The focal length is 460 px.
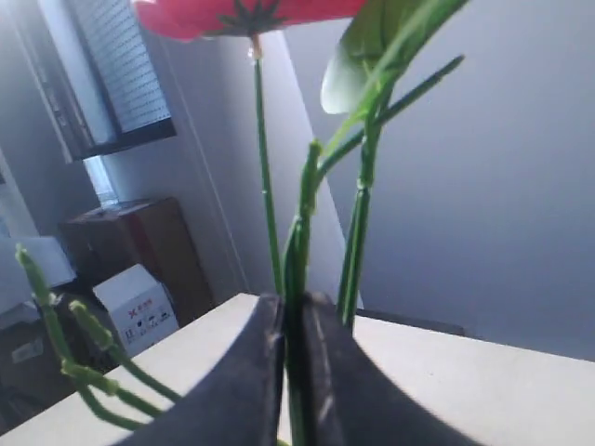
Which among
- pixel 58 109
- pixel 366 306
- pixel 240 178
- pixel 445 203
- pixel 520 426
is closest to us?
pixel 520 426

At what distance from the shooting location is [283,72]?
3.982 ft

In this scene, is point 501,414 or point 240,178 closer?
point 501,414

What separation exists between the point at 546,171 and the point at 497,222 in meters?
0.136

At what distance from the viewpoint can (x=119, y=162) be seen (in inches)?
94.88

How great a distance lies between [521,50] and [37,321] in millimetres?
2288

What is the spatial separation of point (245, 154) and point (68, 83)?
41.37 inches

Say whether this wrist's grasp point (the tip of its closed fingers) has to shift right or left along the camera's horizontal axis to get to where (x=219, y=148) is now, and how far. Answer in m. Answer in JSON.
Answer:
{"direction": "left", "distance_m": 0.266}

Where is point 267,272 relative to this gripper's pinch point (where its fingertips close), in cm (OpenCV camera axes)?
(-10.1, 20.9, 147.9)

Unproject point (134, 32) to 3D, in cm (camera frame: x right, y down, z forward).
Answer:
(-61.4, -65.2, 175.1)

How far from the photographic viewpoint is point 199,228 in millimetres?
1926

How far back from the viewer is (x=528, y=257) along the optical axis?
852 mm

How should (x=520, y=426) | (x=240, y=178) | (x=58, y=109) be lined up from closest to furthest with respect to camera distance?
(x=520, y=426) → (x=240, y=178) → (x=58, y=109)

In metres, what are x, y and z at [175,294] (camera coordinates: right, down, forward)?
(-0.507, 0.377, 1.921)

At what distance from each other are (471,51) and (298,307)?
82.0 cm

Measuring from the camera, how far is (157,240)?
6.448 ft

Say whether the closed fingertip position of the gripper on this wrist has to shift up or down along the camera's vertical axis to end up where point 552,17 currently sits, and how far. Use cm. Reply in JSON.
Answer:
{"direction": "up", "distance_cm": 31.7}

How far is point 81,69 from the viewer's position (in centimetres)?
204.2

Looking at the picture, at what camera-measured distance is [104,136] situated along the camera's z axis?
82.44 inches

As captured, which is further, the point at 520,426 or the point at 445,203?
the point at 445,203

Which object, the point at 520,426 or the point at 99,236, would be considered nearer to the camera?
the point at 520,426

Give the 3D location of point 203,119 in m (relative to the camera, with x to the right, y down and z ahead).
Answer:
(-0.329, -0.298, 1.619)

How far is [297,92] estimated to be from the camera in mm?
1197

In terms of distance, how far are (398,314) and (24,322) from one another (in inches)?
72.78

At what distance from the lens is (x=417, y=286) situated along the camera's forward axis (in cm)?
108.5

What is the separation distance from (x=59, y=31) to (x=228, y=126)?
1.048 metres

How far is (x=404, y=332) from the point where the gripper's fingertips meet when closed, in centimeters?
63.8
